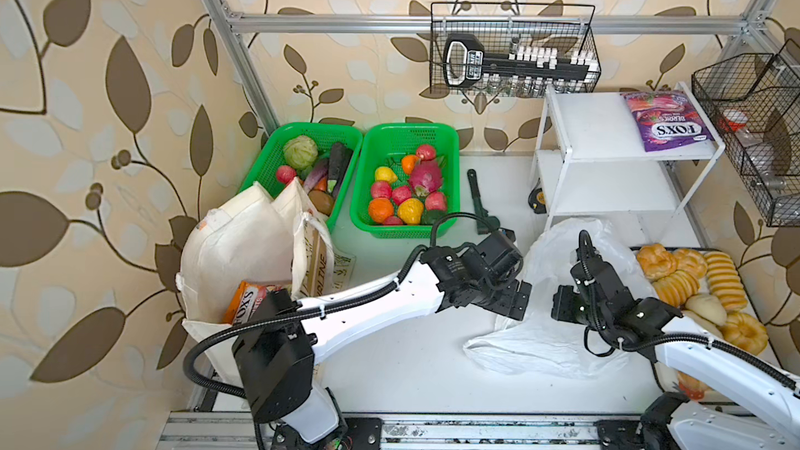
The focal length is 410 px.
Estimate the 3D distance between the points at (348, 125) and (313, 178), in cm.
20.1
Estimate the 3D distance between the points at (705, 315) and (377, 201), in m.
0.787
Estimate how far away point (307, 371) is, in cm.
42.6
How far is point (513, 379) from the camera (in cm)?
80.2
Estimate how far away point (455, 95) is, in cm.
112.9
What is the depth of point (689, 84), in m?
0.872
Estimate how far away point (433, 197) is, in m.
1.048
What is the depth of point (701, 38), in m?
0.972
